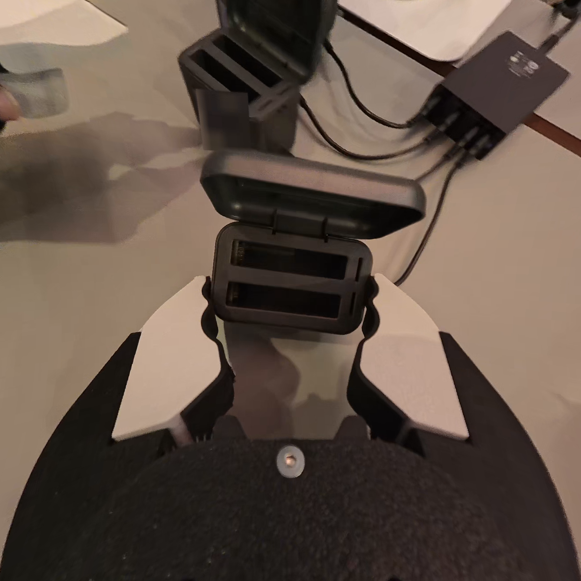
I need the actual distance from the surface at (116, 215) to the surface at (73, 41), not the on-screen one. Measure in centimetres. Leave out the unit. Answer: 9.6
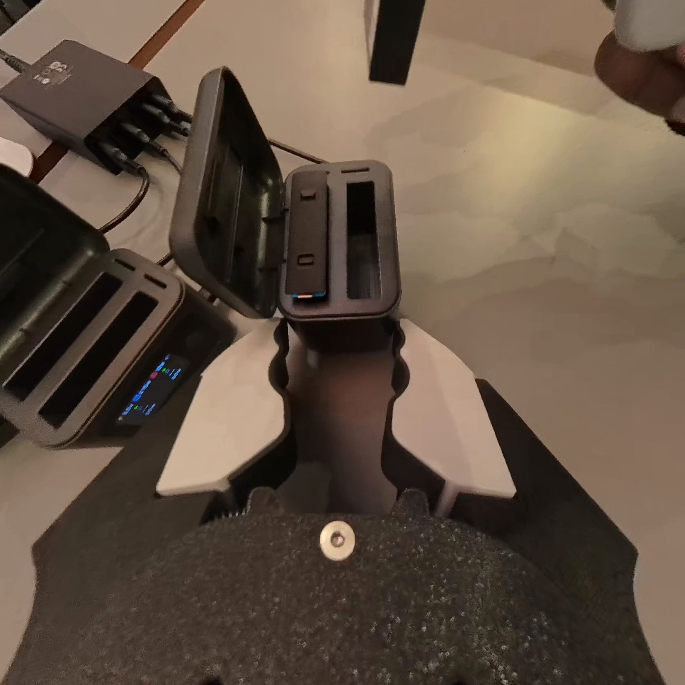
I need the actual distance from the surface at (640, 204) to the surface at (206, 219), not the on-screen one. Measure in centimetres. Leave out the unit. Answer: 22.7
